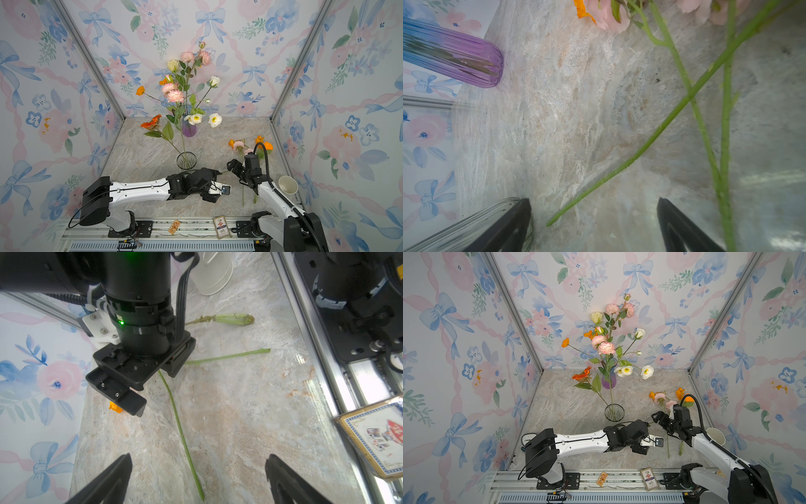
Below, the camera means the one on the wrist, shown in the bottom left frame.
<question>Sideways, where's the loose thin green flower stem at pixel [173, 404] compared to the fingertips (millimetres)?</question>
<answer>For the loose thin green flower stem at pixel [173, 404]: 50 millimetres to the left.</answer>
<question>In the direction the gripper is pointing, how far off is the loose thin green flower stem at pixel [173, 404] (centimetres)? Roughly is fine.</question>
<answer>Around 19 centimetres to go.</answer>
